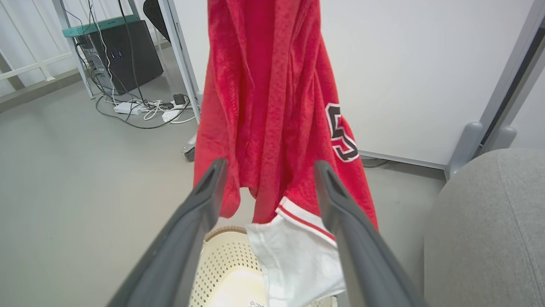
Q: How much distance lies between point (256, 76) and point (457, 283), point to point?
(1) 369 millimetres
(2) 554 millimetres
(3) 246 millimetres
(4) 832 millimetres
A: 1
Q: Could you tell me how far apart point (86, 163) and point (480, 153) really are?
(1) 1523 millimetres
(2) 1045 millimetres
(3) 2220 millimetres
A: 1
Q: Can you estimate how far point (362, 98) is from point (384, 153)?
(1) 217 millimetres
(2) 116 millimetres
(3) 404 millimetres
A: 1
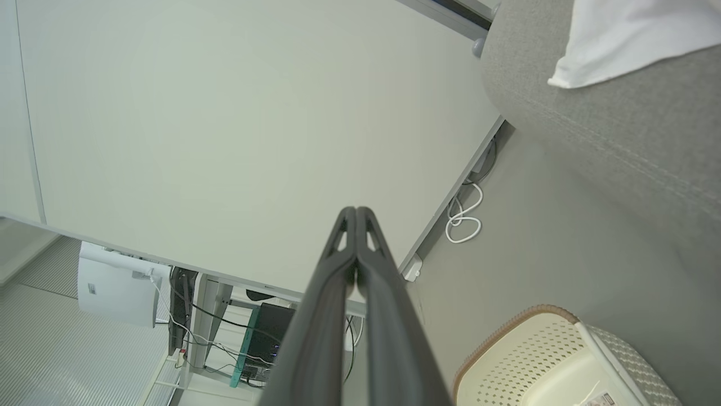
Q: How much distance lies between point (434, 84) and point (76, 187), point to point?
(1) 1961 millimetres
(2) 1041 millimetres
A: 2
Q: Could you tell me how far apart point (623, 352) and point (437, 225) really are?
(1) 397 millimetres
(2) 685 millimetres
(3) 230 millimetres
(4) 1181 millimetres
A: 2
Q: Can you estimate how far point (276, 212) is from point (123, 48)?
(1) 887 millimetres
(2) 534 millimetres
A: 2
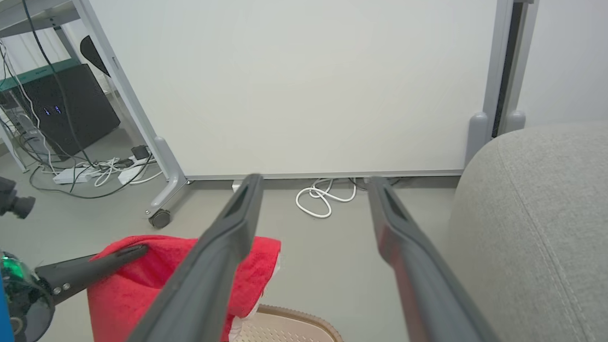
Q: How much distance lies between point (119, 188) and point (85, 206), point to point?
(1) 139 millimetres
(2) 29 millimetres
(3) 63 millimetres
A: 1
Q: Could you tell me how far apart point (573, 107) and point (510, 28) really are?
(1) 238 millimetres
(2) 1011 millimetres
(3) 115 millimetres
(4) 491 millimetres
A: 1
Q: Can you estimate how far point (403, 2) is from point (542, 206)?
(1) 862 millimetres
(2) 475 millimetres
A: 2
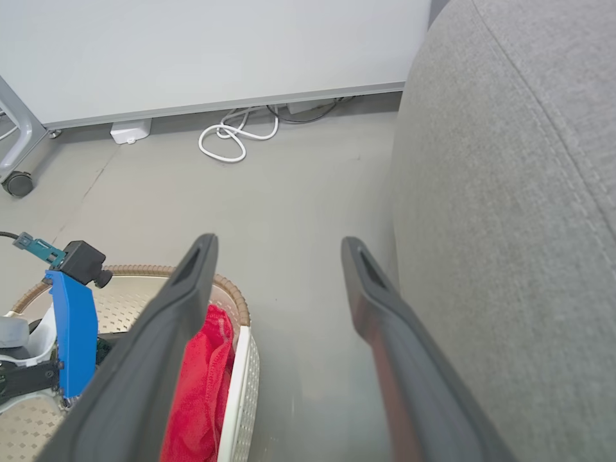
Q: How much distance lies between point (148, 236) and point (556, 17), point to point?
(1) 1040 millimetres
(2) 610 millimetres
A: 2
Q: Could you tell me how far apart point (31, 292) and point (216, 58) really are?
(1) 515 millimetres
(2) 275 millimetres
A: 1
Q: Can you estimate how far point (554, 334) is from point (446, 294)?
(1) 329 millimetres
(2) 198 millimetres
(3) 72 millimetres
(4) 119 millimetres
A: 3
